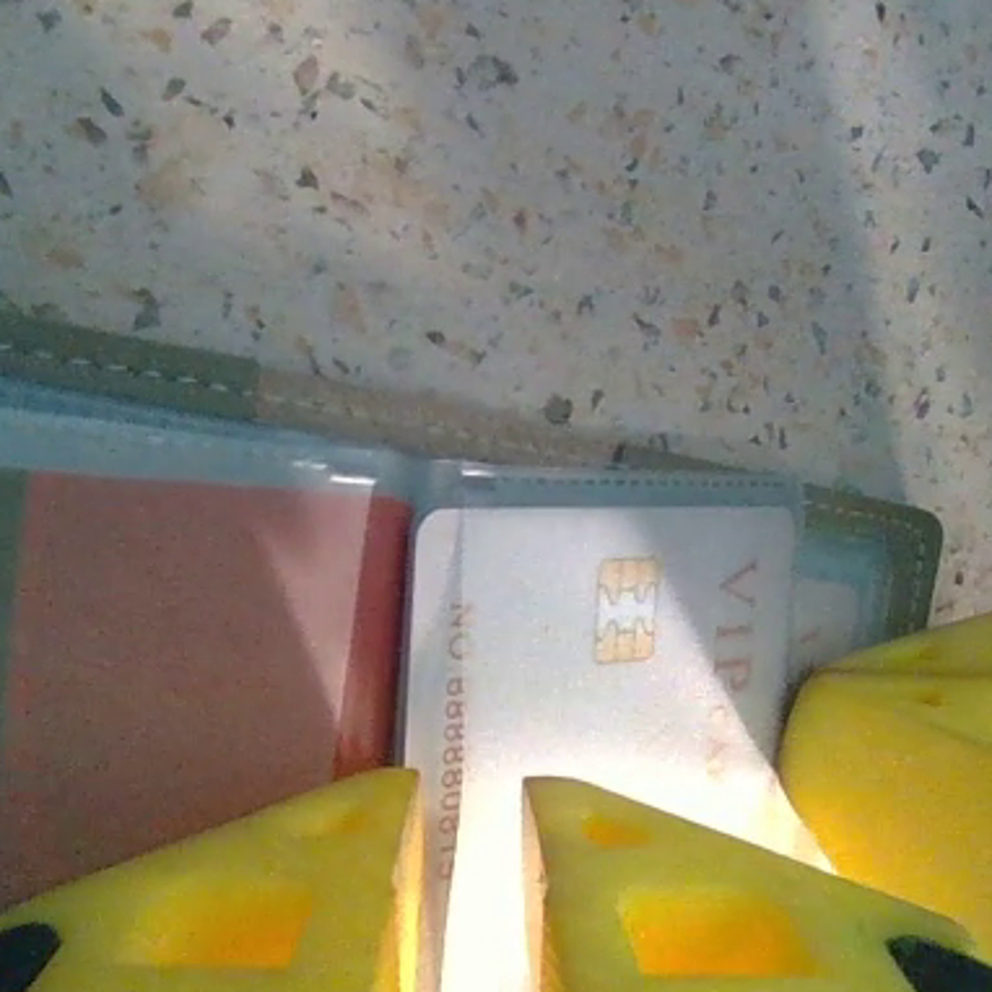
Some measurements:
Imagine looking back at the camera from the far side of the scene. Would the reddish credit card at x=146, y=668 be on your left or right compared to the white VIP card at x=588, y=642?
right

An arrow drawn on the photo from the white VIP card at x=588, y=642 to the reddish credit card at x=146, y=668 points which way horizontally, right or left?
left

